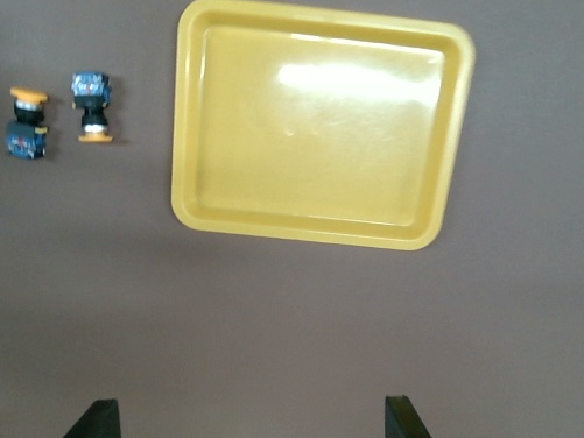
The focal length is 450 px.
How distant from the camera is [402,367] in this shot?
0.629 meters

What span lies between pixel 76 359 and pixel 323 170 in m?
0.436

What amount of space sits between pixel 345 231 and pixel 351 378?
220 mm

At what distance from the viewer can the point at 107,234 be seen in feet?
1.921

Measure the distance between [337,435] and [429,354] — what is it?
182mm

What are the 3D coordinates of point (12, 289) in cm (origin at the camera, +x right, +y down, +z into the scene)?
(-38.3, 9.7, 60.1)

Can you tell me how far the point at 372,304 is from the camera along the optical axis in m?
0.608

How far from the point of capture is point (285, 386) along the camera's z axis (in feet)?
2.080

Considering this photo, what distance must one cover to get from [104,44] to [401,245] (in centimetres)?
43.3

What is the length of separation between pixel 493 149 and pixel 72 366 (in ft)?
2.096

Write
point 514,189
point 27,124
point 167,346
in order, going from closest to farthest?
point 27,124 < point 514,189 < point 167,346

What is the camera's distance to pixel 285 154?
56.5 centimetres

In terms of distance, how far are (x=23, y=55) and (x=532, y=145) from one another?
62.6 centimetres

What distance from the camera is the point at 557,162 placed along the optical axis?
1.865ft

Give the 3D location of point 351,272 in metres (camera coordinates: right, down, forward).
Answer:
(0.079, 0.071, 0.598)

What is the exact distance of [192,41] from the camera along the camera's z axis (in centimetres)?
51.6

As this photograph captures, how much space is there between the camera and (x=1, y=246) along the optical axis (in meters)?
0.588

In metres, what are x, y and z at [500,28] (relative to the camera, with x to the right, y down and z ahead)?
(0.242, -0.220, 0.535)

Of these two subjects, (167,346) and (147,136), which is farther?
(167,346)

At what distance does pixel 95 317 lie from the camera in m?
0.610

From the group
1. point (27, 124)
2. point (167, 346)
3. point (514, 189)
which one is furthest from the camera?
point (167, 346)

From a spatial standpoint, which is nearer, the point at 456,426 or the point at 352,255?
the point at 352,255

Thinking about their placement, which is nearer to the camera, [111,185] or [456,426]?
[111,185]
